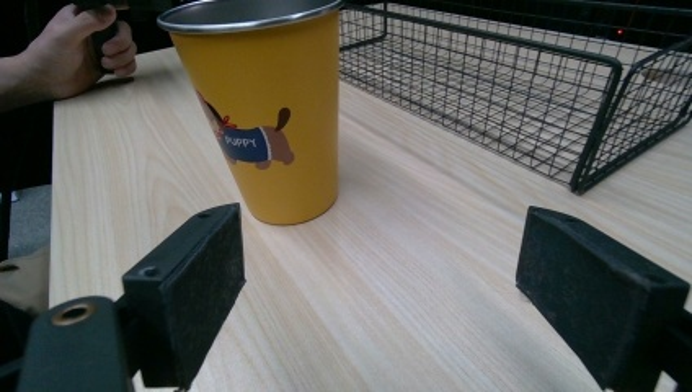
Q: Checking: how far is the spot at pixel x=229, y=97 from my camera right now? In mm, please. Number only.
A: 154
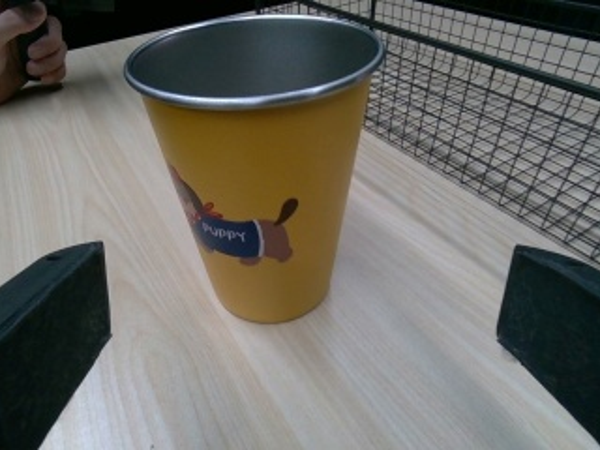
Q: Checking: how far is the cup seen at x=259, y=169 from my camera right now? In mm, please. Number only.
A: 122
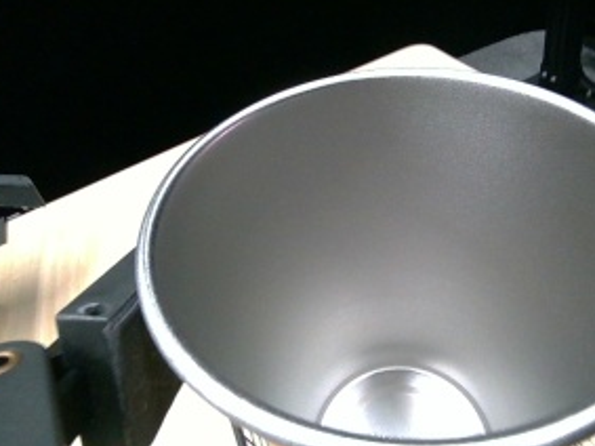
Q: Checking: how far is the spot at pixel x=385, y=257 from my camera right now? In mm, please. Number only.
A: 106
